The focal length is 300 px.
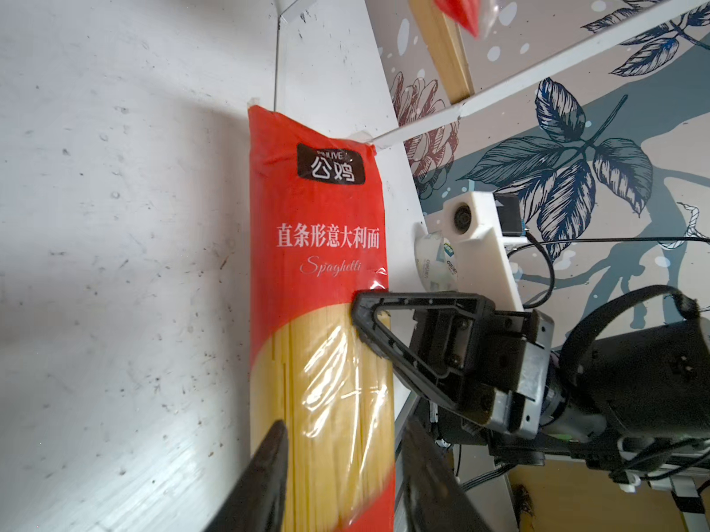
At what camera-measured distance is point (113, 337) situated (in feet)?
0.445

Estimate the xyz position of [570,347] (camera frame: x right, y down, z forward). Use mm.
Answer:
(148, 53, 214)

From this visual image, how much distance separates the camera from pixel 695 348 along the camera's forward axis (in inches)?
6.43

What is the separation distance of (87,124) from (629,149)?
710mm

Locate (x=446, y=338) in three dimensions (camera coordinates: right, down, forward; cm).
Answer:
(5.6, 4.2, 18.8)

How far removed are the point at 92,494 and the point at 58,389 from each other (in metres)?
0.043

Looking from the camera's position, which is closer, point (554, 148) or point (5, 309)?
point (5, 309)

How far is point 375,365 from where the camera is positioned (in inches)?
6.97

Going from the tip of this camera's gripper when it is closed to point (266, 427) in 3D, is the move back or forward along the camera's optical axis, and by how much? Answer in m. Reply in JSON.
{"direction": "forward", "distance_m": 0.052}

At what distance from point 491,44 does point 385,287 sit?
0.618 metres

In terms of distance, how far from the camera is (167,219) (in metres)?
0.168

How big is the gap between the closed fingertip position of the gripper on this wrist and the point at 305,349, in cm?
6.4

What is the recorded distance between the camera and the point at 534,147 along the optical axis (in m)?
0.578

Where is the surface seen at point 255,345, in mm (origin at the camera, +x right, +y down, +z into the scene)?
(-53, 39, 158)

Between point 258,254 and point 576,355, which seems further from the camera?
point 576,355

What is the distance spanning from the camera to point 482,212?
0.684ft

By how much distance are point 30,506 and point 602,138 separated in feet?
2.451

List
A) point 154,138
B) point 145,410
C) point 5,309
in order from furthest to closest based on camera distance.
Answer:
point 154,138, point 145,410, point 5,309

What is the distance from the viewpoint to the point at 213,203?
19.7 cm

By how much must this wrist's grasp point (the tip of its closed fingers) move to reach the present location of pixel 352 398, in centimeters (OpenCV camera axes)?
(0.2, 1.8, 6.9)

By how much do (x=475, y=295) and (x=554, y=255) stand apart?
0.520 m

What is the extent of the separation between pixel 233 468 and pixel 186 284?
10.3 centimetres

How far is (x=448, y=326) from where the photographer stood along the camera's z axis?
0.189m

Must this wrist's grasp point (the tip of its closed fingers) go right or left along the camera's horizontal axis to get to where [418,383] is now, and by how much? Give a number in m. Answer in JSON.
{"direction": "right", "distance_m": 0.040}

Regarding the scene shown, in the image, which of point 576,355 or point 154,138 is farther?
point 576,355

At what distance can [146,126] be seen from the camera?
6.63 inches

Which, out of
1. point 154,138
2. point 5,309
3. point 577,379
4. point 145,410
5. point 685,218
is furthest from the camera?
point 685,218
